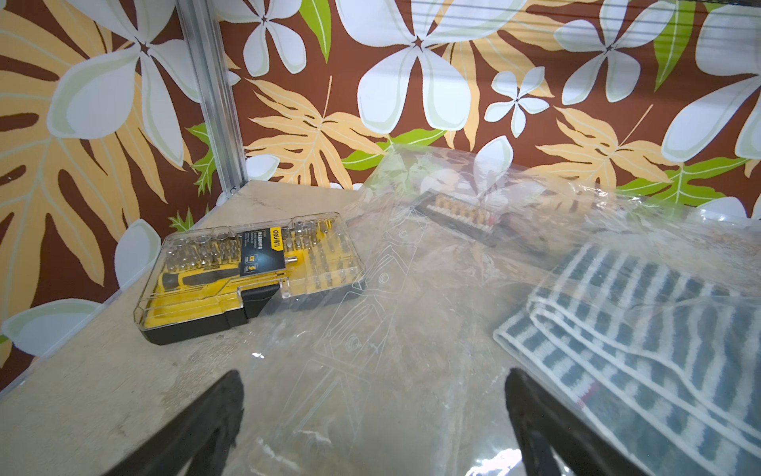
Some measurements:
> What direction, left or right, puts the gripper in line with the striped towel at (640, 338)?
right
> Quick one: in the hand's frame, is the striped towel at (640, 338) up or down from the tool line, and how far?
0.08 m down
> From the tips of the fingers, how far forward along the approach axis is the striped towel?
0.09 m
